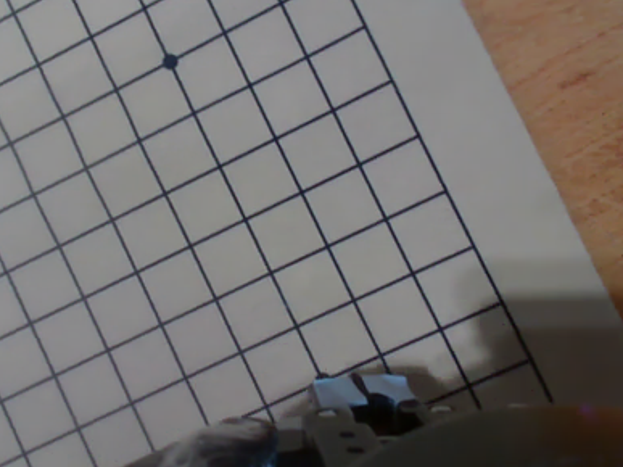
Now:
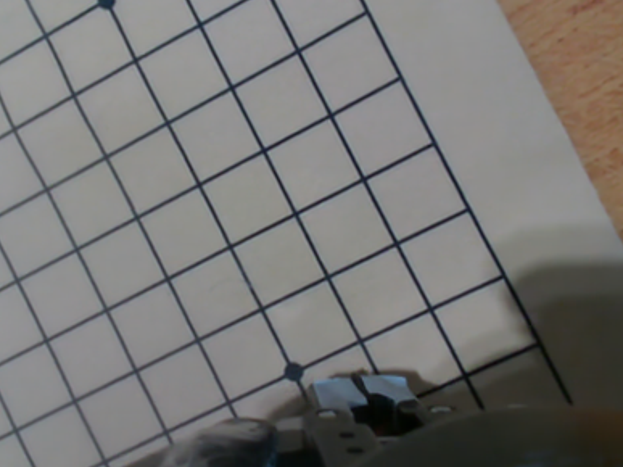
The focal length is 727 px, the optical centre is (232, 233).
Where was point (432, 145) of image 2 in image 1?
[444, 192]
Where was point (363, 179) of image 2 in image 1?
[385, 219]
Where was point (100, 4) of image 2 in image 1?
[164, 64]
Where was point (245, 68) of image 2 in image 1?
[287, 123]
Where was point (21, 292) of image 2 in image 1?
[87, 308]
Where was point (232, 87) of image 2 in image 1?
[276, 138]
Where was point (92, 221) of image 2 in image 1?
[151, 248]
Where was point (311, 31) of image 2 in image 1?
[344, 94]
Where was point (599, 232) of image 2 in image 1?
[581, 268]
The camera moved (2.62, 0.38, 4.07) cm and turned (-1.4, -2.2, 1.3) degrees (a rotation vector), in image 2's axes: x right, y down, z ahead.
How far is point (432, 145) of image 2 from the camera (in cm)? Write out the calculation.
In image 1: (444, 192)
Lens distortion: small
Corrected for the turn = (444, 192) rotated by (1.4, 2.2, -1.3) degrees = (474, 168)
Parallax in x = 474 - 432 = 42 px
Pixels from centre = 474 - 232 = 242 px
Depth = (focal length * move right - pixels from centre * move ahead) / parallax = (727 * 2.62 - 242 * 4.07) / 42 = (1904.74 - 984.94) / 42 = 919.8 / 42 = 21.9 cm
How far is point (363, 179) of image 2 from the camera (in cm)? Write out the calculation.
In image 1: (385, 219)
Lens distortion: small
Corrected for the turn = (385, 219) rotated by (1.4, 2.2, -1.3) degrees = (414, 197)
Parallax in x = 414 - 363 = 51 px
Pixels from centre = 414 - 232 = 182 px
Depth = (focal length * move right - pixels from centre * move ahead) / parallax = (727 * 2.62 - 182 * 4.07) / 51 = (1904.74 - 740.74) / 51 = 1164 / 51 = 22.8 cm
